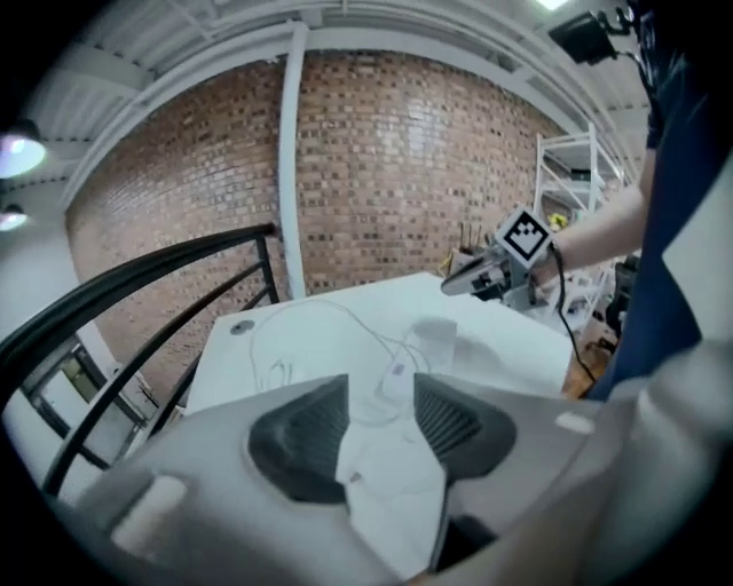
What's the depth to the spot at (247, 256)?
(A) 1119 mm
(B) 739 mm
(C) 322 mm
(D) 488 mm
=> A
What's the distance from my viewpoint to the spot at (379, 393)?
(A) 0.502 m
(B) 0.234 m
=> B
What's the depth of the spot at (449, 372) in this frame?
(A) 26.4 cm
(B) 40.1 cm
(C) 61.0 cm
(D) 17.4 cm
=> A
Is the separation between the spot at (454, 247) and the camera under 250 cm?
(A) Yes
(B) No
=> A
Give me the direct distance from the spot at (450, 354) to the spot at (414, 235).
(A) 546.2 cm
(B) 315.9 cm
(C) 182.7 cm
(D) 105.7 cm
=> D
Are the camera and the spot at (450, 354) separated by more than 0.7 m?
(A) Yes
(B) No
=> B
